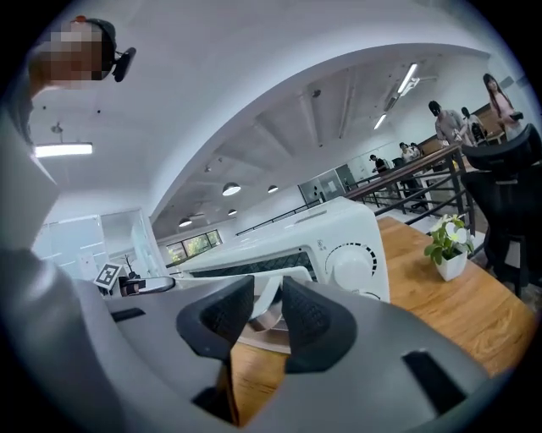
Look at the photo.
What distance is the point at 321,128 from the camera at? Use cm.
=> The point at 321,128 sits about 392.9 centimeters away.
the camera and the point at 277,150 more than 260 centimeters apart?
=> yes
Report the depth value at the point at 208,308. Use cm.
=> The camera is 5.8 centimeters from the point at 208,308.
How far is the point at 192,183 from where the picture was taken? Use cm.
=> About 388.7 centimeters from the camera.
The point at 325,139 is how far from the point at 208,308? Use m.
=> I get 6.217 meters.
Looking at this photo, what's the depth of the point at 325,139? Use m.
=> Maybe 4.800 meters.
